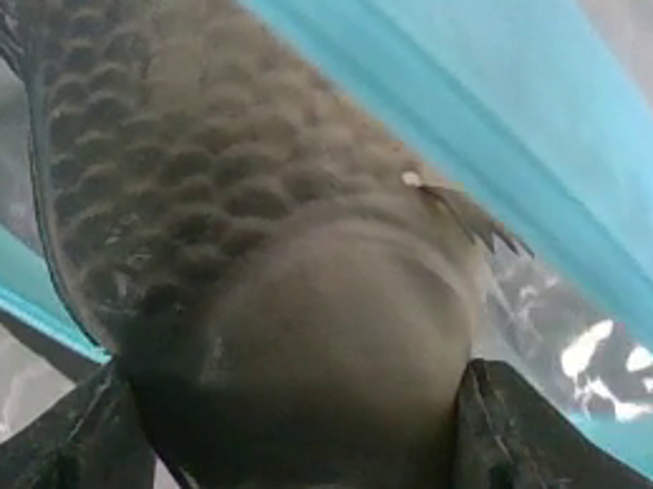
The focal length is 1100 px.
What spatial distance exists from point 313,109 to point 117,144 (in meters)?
0.022

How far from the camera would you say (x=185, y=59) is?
121mm

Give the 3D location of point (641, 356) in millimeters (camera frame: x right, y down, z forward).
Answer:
(99, 35, 339)

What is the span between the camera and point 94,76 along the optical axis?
123mm

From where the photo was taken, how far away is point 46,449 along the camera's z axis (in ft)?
0.346

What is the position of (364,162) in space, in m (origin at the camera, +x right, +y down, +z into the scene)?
(0.004, -0.009, 0.124)

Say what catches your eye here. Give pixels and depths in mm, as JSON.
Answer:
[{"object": "dark grey toy fish", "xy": [230, 218], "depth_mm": 122}]

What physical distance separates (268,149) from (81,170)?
22 mm

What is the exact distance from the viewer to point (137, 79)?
12.1 cm

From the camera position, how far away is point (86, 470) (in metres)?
0.109

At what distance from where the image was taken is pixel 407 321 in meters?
0.126

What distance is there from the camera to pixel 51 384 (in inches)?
17.25

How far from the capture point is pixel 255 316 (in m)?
0.123
